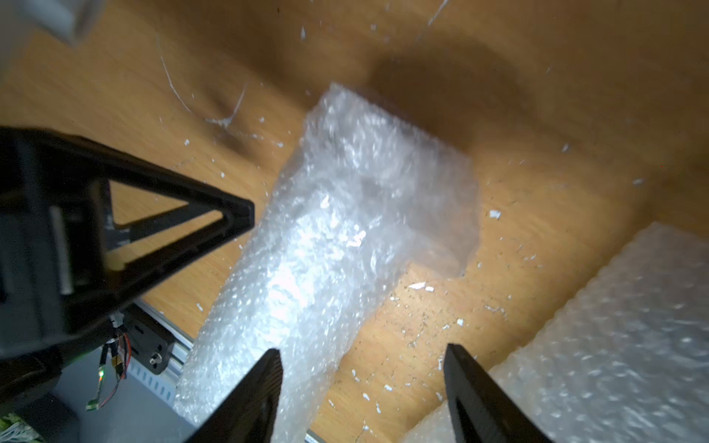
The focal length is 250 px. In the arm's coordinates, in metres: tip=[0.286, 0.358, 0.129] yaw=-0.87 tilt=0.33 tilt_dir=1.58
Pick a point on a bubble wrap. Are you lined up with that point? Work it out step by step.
Bubble wrap: pixel (299, 266)
Spot straight below the gripper: (383, 286)
Gap right in the picture ≈ -0.048 m
Gap up in the picture ≈ 0.012 m
Picture right, in the arm's axes = (cos(yaw), sin(yaw)) = (cos(-0.87), sin(-0.87)) = (0.645, -0.764)
Picture up, in the arm's axes = (-sin(yaw), cos(yaw)) = (0.764, 0.645)
Move = gap right · picture right + gap up · picture up = -0.048 · (0.645, -0.764) + 0.012 · (0.764, 0.645) = (-0.022, 0.044) m
Goal = tip + move = (0.286, 0.358) + (-0.022, 0.044) = (0.264, 0.402) m
Distance to move = √((-0.022)² + 0.044²) = 0.049 m
Lined up (within 0.02 m)? 0.049 ≥ 0.02, so no
